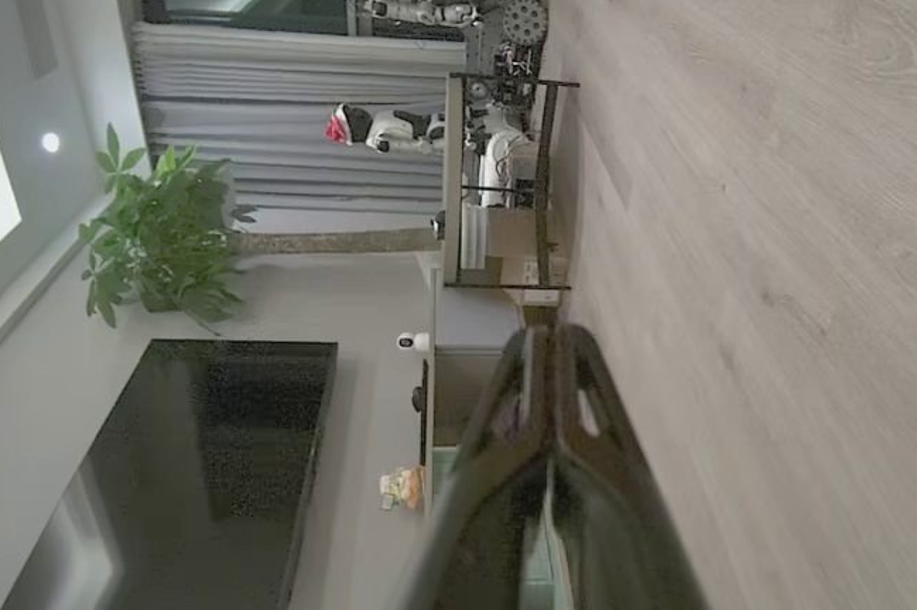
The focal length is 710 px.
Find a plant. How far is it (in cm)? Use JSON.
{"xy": [160, 246], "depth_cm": 363.5}
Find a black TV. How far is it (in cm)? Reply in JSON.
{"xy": [167, 549], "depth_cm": 234.4}
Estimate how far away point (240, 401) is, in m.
2.880
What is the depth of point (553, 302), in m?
2.673
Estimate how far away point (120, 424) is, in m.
2.802
